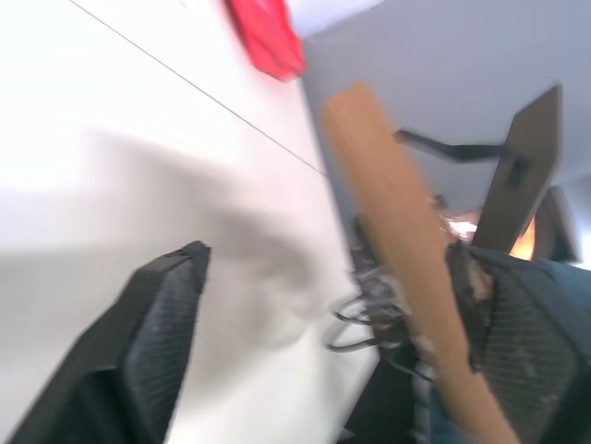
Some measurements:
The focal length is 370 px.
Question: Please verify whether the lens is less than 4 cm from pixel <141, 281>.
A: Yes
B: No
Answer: B: No

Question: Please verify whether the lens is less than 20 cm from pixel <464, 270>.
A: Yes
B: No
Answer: A: Yes

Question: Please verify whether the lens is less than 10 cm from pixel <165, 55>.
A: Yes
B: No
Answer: B: No

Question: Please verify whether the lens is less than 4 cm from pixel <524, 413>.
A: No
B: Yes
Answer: A: No

